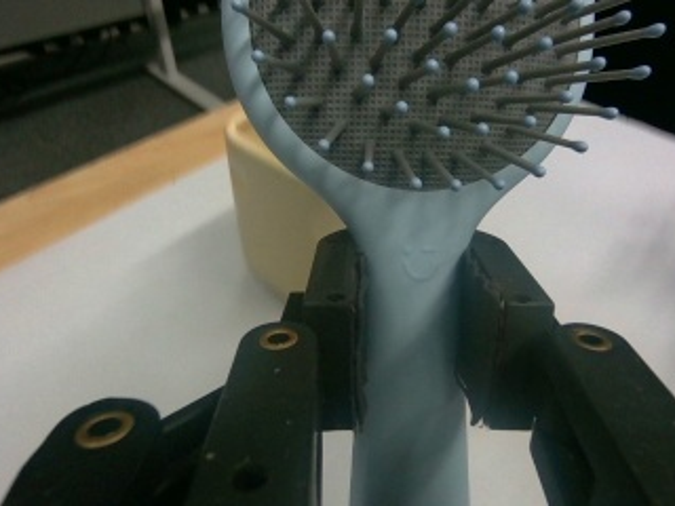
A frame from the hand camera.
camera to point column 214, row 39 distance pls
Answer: 2118 millimeters
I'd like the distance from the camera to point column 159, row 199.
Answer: 372 millimeters
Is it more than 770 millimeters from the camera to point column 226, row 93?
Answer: Yep
